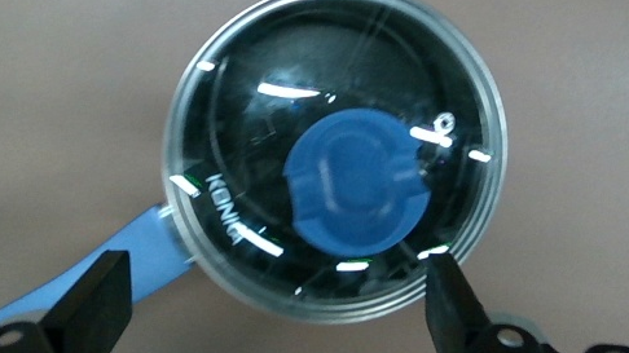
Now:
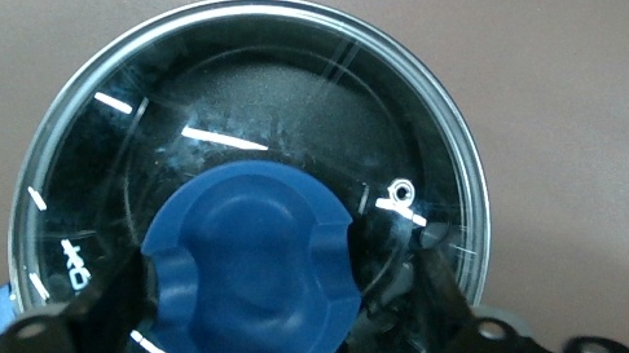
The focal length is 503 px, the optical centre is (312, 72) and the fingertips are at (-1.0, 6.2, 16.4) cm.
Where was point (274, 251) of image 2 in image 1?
[369, 168]
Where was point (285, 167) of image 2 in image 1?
[372, 112]
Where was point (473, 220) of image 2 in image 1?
[492, 141]
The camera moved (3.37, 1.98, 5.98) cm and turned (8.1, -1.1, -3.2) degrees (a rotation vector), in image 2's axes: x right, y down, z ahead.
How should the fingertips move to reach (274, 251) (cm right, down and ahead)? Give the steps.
Match in image 1: (369, 168)
Lens distortion: small
Without the rotation = (369, 168) rotated by (-8.1, 1.1, 3.2) degrees = (373, 248)
Shift in x = 373 − 274 = 99 px
Pixels from centre = 373 − 312 = 61 px
Depth = (focal length × move right − pixels from centre × move ahead) ÷ shift = (503 × 3.37 − 61 × 5.98) ÷ 99 = (1695.11 − 364.78) ÷ 99 = 1330.33 ÷ 99 = 13.4 cm
Right of the camera = (x − centre x) × depth ÷ focal length = (274 − 312) × 13.4 ÷ 503 = -1.0 cm
Down from the camera = (y − centre y) × depth ÷ focal length = (251 − 72) × 13.4 ÷ 503 = 4.8 cm
Offset = (right, down, depth) − fingertips = (-1.0, 4.8, 13.4) − (-1.0, 6.2, 16.4) = (0.0, -1.4, -3.0) cm
Between the fingers? maybe
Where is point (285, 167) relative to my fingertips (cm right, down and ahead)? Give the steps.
Match in image 1: (372, 112)
Lens distortion: small
Without the rotation = (372, 112) rotated by (-8.1, 1.1, 3.2) degrees = (379, 189)
Shift in x = 379 − 285 = 94 px
Pixels from centre = 379 − 312 = 67 px
Depth = (focal length × move right − pixels from centre × move ahead) ÷ shift = (503 × 3.37 − 67 × 5.98) ÷ 94 = (1695.11 − 400.66) ÷ 94 = 1294.45 ÷ 94 = 13.8 cm
Right of the camera = (x − centre x) × depth ÷ focal length = (285 − 312) × 13.8 ÷ 503 = -0.7 cm
Down from the camera = (y − centre y) × depth ÷ focal length = (167 − 72) × 13.8 ÷ 503 = 2.6 cm
Offset = (right, down, depth) − fingertips = (-0.7, 2.6, 13.8) − (-1.0, 6.2, 16.4) = (0.3, -3.6, -2.6) cm
Between the fingers? no
